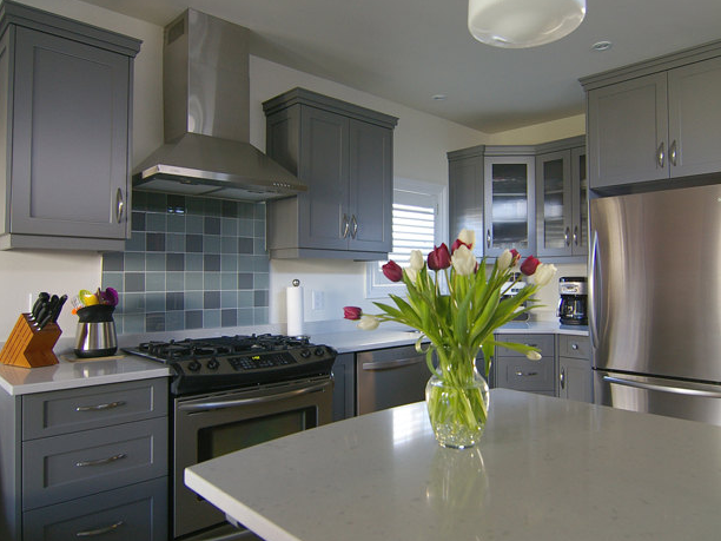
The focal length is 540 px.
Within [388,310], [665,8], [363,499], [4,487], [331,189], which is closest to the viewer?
[363,499]

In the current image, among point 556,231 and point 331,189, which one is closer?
point 331,189

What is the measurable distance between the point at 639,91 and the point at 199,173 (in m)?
2.61

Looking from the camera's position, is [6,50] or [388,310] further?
[6,50]

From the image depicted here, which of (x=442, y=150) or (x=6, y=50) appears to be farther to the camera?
(x=442, y=150)

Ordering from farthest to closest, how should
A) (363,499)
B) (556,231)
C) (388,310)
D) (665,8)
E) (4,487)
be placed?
(556,231) > (665,8) > (4,487) > (388,310) > (363,499)

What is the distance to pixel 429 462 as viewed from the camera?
1141 millimetres

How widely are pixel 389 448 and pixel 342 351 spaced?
160 centimetres

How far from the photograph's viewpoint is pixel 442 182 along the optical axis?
14.7 ft

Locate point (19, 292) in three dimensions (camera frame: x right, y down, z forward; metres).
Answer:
(-1.53, 0.10, 2.43)

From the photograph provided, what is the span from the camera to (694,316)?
2.80 meters

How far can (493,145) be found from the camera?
454 cm

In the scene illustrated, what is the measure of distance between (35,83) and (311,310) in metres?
1.93

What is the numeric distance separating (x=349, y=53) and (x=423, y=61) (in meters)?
0.47

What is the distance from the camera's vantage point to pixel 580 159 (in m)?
3.96

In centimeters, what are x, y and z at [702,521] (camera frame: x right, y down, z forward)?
(55, 41, 87)

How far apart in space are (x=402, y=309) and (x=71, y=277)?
1991 mm

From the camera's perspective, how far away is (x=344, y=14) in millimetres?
2679

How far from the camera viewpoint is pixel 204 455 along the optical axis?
7.45 ft

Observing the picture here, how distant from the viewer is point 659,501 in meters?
0.94

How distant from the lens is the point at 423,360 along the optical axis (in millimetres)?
3236

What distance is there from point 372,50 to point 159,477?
246 cm

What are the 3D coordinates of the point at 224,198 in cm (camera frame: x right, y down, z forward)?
(-78, -41, 307)
